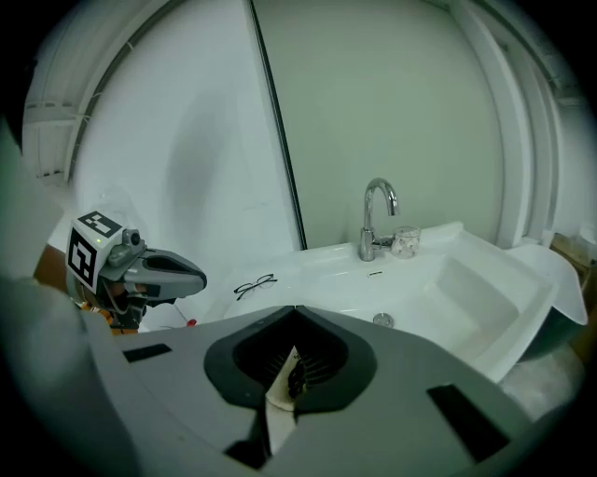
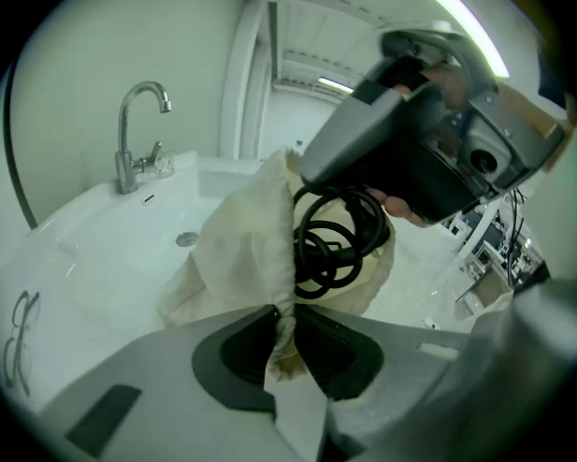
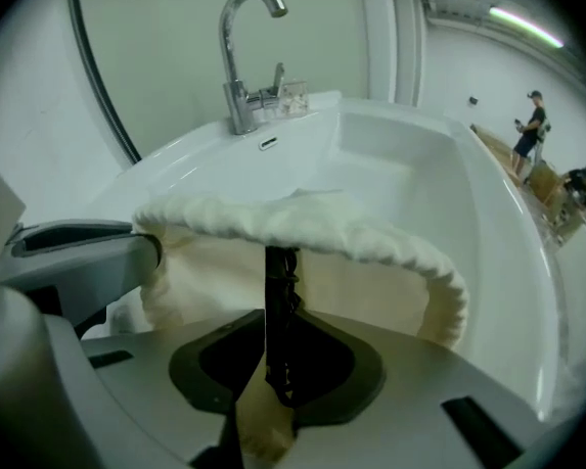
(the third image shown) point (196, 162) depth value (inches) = 8.7
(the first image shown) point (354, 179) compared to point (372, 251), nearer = point (372, 251)
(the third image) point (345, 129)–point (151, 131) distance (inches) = 21.1
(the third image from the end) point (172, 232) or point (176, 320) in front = point (172, 232)
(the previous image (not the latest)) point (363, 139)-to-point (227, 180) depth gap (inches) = 19.0
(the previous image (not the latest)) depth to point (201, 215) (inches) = 17.8
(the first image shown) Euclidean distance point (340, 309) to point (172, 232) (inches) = 31.6
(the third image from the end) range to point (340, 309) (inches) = 16.6
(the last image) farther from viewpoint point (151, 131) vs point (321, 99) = point (321, 99)
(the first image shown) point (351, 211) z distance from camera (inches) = 23.0
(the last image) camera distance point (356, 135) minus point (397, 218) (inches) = 4.9
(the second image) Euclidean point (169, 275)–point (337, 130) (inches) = 15.4
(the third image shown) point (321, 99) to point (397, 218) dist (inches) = 18.9
